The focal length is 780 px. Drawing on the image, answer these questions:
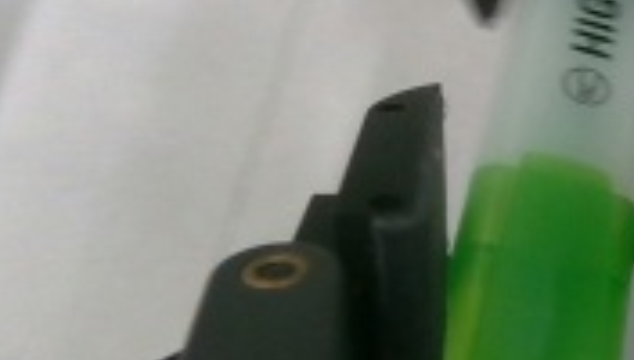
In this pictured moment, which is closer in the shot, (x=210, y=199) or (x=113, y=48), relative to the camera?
(x=210, y=199)

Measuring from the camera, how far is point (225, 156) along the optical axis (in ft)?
0.619

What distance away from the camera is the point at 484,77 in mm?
181

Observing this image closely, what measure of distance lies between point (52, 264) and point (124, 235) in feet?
0.055

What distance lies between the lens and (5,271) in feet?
0.625

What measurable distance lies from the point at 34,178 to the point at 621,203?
0.149 m

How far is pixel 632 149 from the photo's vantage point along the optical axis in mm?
90

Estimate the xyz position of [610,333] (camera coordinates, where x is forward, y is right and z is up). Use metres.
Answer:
(0.082, 0.033, -0.017)

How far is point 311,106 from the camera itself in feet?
0.619

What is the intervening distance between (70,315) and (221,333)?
124 millimetres

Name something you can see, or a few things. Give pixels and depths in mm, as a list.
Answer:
- green cap (534, 340): 82 mm

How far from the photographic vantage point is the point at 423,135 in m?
0.094

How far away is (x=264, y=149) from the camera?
0.187m

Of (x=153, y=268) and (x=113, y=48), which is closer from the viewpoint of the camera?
(x=153, y=268)

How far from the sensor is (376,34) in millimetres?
192

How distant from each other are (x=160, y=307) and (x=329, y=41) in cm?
7.3

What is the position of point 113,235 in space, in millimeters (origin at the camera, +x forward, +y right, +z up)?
(188, -44, -13)
